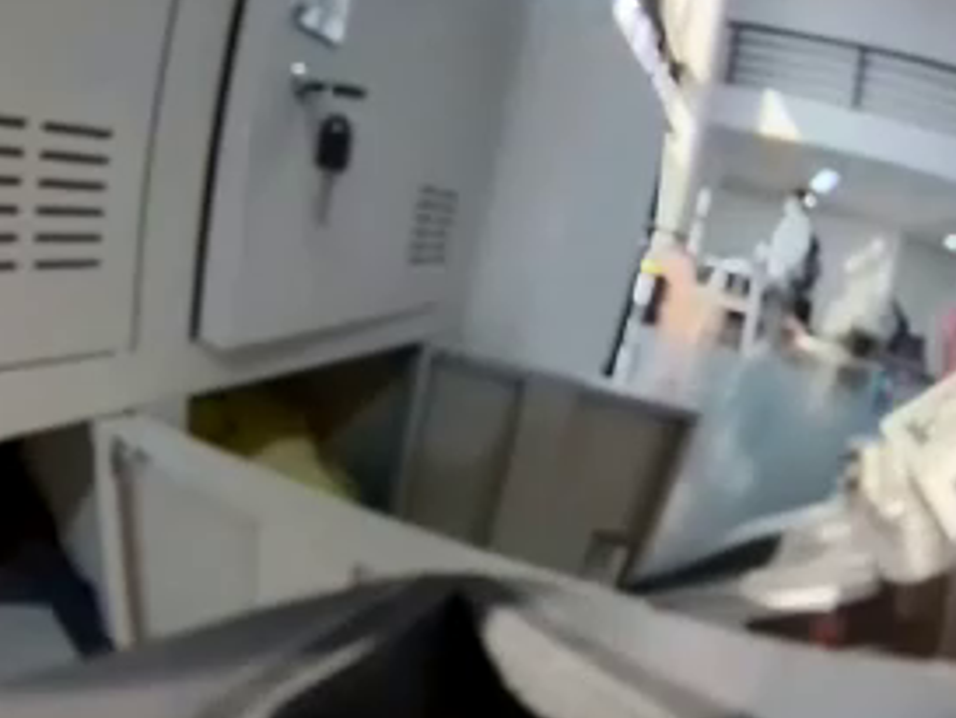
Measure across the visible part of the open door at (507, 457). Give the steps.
Physical size ~ 25.0 cm
Edges: (404, 429), (664, 501)
Size in pixels = sqrt((664 - 404)**2 + (501 - 429)**2) = 270 px
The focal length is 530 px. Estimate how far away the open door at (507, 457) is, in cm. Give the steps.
Depth = focal length * physical size / size in pixels = 530 * 25.0 / 270 = 49.1 cm
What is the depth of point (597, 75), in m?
0.521
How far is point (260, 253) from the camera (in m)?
0.285
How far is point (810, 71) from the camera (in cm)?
466.0
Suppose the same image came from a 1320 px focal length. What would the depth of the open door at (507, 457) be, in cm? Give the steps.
Depth = focal length * physical size / size in pixels = 1320 * 25.0 / 270 = 122.2 cm
